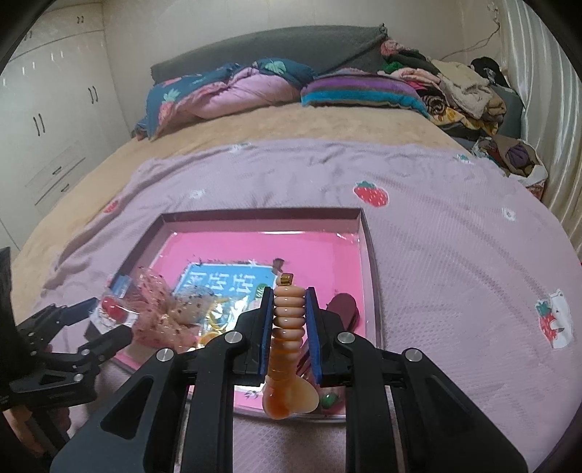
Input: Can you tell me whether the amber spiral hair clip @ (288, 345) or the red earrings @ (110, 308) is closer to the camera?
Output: the amber spiral hair clip
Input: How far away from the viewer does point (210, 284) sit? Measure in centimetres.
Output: 24.5 centimetres
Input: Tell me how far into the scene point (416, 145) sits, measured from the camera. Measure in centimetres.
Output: 49.1 centimetres
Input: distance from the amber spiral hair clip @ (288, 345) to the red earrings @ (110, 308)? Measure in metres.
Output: 0.170 metres
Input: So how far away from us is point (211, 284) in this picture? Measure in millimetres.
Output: 246 millimetres
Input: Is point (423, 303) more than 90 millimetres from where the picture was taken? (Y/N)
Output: Y
